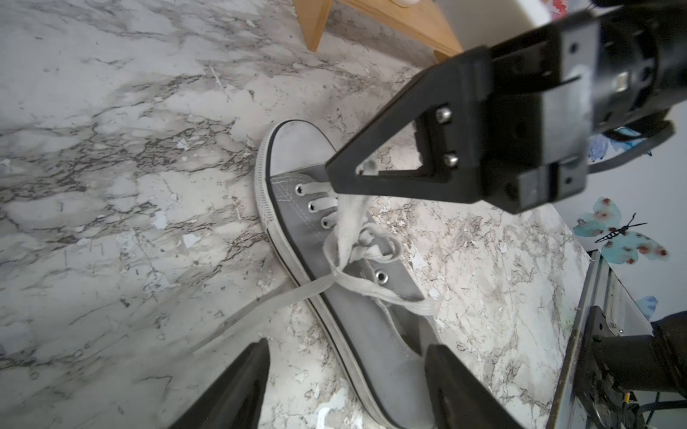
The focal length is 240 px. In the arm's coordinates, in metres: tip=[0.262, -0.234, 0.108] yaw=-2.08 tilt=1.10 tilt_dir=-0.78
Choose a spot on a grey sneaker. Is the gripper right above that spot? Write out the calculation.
Grey sneaker: pixel (357, 308)
Where the gripper would land: (281, 365)
Offset right in the picture ~ 0.044 m
Offset up in the picture ~ 0.035 m
Picture right, in the arm's axes = (cos(yaw), sin(yaw)) = (cos(-2.08), sin(-2.08)) = (-0.487, -0.873)
Picture up, in the arm's axes = (-sin(yaw), cos(yaw)) = (0.873, -0.487)
Move = offset right * picture right + offset up * picture up = 0.044 * (-0.487, -0.873) + 0.035 * (0.873, -0.487) = (0.009, -0.055) m
Goal = tip + move = (0.262, -0.234) + (0.009, -0.055) = (0.271, -0.289) m
Length of the move = sqrt(0.009**2 + (-0.055)**2) = 0.056 m
Lined up (within 0.02 m)? 0.056 >= 0.02, so no
